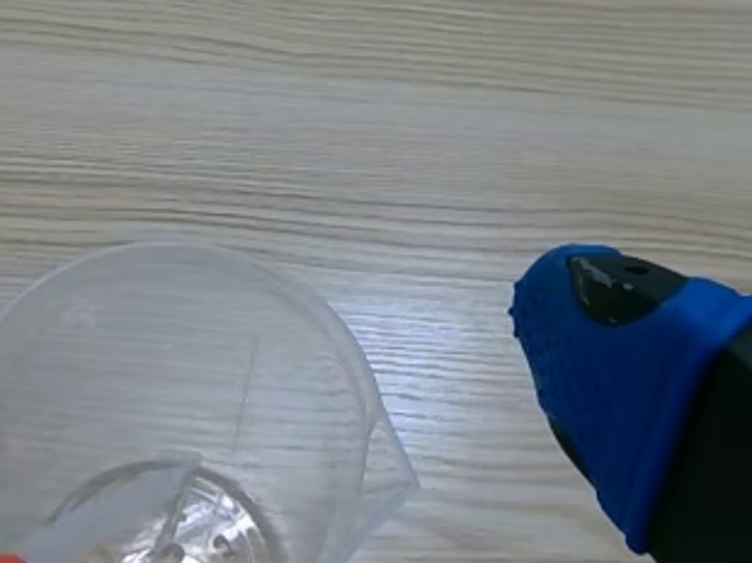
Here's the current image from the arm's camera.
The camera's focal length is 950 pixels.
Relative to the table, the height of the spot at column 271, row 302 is 3.6 inches.
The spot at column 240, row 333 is 3.0 inches above the table.
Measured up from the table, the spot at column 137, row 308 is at 3.2 inches.
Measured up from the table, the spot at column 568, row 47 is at 0.0 inches.
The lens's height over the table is 9.8 inches.
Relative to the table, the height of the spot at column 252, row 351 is 2.9 inches.
